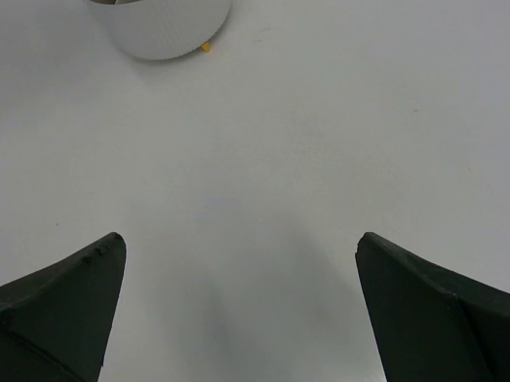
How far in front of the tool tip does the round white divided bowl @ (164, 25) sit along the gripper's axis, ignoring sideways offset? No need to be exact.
approx. 27 cm

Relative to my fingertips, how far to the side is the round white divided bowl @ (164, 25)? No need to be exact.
left 7 cm

